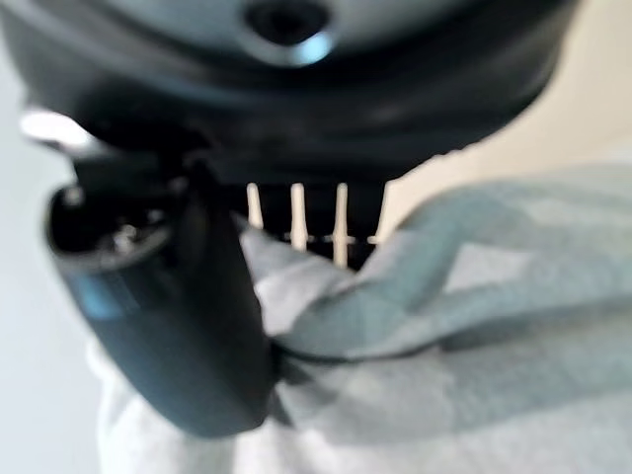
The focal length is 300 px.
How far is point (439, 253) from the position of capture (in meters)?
0.094

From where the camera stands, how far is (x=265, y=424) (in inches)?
3.91

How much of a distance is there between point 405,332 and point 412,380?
1.6cm

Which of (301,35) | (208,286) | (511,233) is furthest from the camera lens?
(511,233)

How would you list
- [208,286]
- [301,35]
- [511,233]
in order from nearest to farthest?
[301,35], [208,286], [511,233]

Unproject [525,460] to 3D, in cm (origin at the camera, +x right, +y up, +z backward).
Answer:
(6.2, -6.3, -8.7)

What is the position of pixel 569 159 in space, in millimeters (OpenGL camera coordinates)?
(249, 85, -293)

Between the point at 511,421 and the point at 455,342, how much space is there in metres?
0.026

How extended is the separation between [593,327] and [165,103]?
106 millimetres

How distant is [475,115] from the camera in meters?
0.061

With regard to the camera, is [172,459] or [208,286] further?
[172,459]

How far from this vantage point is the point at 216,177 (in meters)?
0.072

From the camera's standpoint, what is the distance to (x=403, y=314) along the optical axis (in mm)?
94

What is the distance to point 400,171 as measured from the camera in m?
0.073

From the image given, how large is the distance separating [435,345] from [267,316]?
2.23 inches

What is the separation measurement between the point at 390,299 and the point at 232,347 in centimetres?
4.9

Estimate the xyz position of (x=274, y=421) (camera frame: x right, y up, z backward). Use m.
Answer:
(-0.014, -0.059, -0.100)

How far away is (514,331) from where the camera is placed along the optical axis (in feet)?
0.298

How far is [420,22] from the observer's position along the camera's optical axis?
4.2 cm

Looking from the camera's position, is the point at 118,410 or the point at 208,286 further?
the point at 118,410

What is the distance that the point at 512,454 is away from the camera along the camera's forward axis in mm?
87

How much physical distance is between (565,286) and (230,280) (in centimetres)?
8.3

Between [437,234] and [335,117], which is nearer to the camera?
[335,117]
